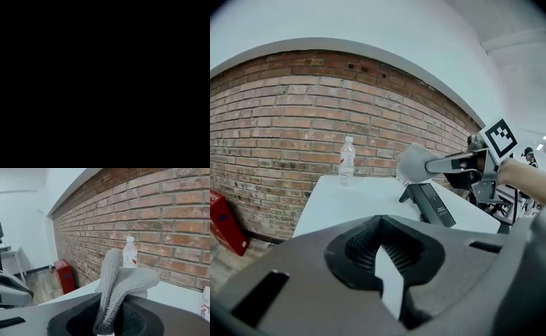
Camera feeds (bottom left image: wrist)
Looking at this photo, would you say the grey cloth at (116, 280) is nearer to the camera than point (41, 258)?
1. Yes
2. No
1
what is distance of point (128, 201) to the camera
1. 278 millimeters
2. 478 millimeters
2
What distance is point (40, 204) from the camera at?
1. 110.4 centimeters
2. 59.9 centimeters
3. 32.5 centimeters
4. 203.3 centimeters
4
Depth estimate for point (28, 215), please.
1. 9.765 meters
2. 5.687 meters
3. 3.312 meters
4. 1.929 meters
4
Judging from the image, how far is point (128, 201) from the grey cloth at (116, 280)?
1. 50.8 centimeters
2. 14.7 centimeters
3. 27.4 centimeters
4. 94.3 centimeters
1
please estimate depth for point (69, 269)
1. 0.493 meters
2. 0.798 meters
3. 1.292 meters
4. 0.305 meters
3
